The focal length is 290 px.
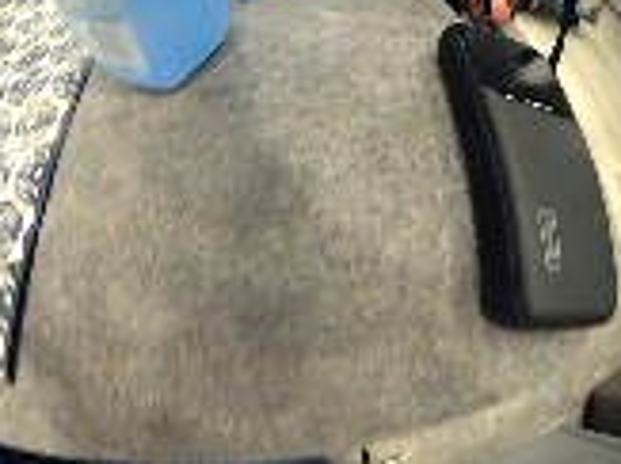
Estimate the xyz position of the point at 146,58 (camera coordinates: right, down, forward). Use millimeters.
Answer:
(-68, -81, 105)

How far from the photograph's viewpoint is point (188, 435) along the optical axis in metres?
0.082

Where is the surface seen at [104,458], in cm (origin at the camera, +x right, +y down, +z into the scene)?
(-7.8, 9.1, 7.3)

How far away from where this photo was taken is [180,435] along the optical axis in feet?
0.266

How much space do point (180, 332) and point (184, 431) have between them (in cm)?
3.8

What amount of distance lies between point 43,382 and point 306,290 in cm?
12.3

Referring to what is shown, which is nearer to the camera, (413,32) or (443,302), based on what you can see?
(443,302)

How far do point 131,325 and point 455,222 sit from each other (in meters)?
0.136

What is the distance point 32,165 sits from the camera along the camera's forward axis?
10.7 centimetres

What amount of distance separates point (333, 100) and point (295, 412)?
134 millimetres

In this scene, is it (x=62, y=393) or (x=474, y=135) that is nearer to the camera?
(x=62, y=393)

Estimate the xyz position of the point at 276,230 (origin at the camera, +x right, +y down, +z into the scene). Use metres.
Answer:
(-0.013, -0.001, 0.110)

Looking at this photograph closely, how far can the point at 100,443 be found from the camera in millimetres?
75

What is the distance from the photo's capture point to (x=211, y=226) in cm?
10.9

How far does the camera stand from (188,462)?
0.256 ft

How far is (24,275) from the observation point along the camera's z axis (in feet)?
0.304

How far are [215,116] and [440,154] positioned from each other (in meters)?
0.104

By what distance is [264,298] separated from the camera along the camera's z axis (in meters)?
0.101

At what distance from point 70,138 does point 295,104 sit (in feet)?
0.405

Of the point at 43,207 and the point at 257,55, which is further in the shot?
the point at 257,55

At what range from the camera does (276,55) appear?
14.5cm
